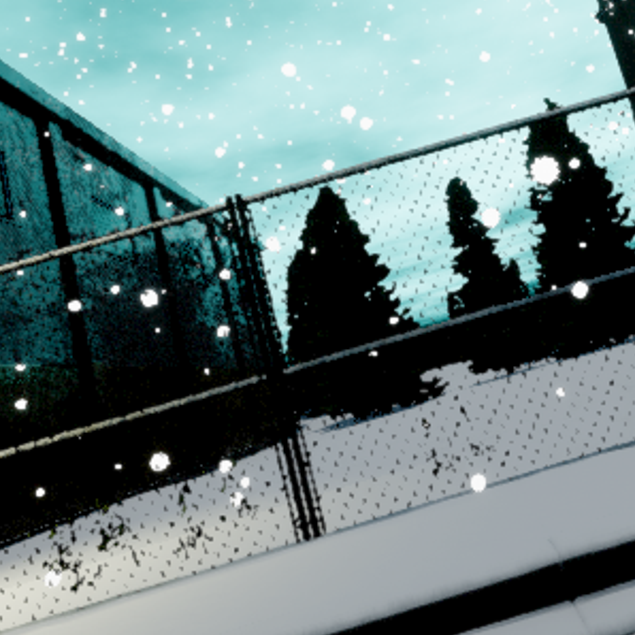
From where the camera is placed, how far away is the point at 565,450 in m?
6.18

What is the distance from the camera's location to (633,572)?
3234 mm

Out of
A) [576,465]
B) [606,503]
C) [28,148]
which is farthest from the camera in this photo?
[28,148]

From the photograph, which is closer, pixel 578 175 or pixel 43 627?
pixel 43 627

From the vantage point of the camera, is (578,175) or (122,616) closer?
(122,616)

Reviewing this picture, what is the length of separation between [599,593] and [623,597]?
17 cm

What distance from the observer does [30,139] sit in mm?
28474

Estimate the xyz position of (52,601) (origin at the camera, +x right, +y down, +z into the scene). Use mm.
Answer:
(-2329, 2550, 7278)

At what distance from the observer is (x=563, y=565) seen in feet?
10.8

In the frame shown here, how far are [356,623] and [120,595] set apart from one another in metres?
3.39

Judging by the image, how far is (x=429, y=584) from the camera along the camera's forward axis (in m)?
3.47

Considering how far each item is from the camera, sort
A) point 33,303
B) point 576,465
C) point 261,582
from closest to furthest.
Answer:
point 261,582
point 576,465
point 33,303

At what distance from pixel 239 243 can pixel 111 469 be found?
22942 mm

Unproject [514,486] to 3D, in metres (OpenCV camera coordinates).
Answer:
(1.58, 1.30, 5.34)

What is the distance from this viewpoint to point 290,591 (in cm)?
448

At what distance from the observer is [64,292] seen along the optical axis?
2824 cm

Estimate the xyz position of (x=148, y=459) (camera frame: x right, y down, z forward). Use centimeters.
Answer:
(-672, 570, 3171)

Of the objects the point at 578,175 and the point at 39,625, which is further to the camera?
the point at 578,175

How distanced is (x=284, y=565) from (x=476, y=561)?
6.75ft

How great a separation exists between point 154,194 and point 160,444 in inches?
535

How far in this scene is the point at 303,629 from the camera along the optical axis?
11.6 ft

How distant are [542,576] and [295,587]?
5.74 ft

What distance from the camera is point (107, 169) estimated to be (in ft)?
114
